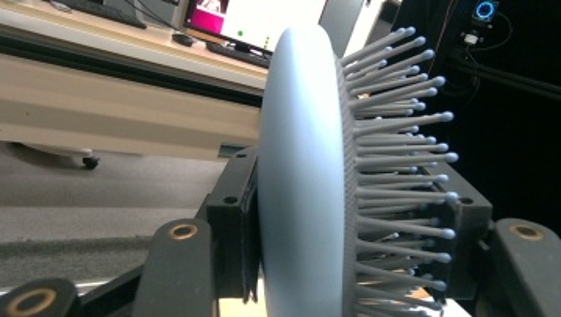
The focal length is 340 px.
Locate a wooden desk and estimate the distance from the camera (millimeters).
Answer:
[83,100], 1128 millimeters

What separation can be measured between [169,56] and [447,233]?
1156mm

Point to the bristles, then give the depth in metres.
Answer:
[391, 163], 0.084 metres

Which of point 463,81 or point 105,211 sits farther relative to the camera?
point 105,211

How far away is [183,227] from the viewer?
75 mm

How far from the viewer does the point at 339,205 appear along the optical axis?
68 mm

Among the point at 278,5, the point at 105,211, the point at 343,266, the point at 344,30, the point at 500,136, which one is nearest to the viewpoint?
the point at 343,266

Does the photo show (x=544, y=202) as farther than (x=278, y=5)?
No

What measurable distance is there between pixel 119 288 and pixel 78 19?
1217mm

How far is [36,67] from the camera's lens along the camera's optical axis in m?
1.030

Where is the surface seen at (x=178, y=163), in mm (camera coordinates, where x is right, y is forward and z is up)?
(-600, 2051, -27)

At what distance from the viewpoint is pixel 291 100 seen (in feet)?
0.239

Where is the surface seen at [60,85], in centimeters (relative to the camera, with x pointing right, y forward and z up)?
(-68.1, 107.8, 22.8)

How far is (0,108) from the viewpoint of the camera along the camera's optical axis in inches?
41.29

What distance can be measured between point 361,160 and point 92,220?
150.7 centimetres

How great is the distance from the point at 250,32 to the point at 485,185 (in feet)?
3.865

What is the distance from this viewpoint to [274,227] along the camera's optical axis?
73 millimetres

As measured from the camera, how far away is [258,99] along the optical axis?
102.4 cm

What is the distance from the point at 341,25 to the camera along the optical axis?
16.460 ft
